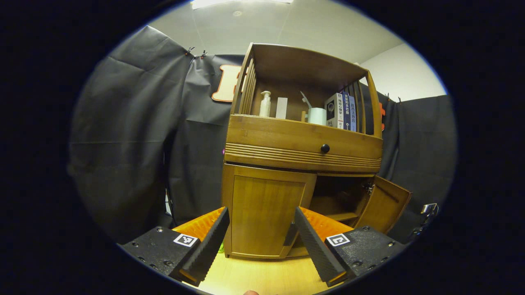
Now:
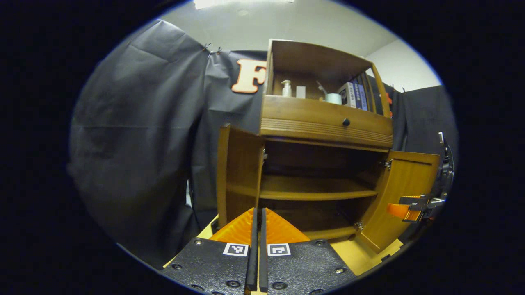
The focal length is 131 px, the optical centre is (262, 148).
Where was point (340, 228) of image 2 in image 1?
hidden
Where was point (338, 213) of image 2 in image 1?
hidden
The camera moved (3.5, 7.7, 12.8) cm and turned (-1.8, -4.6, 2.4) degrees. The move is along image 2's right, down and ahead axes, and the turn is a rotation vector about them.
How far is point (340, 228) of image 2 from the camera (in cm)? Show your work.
In image 1: hidden, so can't triangulate
Depth: about 46.2 cm
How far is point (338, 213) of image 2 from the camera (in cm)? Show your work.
In image 1: hidden, so can't triangulate
Depth: about 61.3 cm
